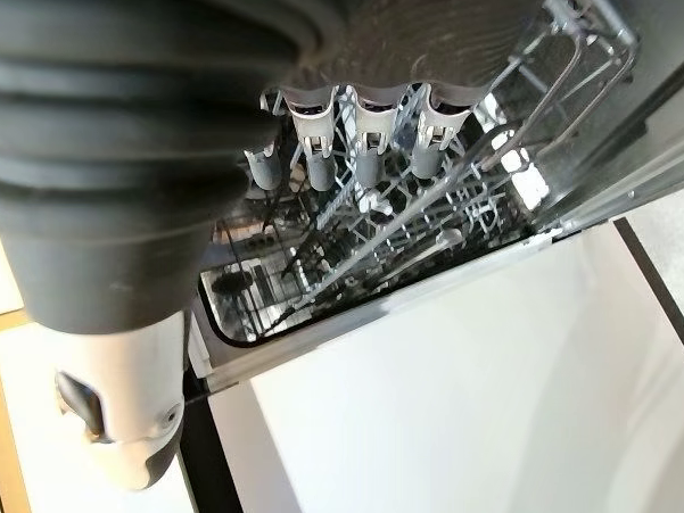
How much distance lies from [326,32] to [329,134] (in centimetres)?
11.4

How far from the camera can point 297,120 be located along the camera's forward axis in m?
0.16

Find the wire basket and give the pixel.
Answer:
[427, 229]

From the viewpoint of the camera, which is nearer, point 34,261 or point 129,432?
point 34,261

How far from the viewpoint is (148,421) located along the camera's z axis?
0.08m

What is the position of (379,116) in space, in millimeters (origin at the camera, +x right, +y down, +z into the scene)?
(15, -59, 157)

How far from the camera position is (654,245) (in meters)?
0.71

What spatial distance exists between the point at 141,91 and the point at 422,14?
52 millimetres

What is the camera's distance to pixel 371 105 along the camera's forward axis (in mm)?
147

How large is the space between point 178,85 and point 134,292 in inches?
1.33

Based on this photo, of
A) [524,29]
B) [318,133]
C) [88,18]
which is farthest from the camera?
[318,133]

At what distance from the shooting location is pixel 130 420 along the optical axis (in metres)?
0.07

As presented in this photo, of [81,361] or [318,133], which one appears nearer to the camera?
[81,361]

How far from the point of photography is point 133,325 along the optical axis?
63 mm

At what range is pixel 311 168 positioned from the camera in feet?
0.65

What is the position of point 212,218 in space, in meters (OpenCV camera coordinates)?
(-0.022, -0.006, 0.060)

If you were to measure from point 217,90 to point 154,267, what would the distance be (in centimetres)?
3.0

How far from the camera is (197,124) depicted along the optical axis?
2.00 inches
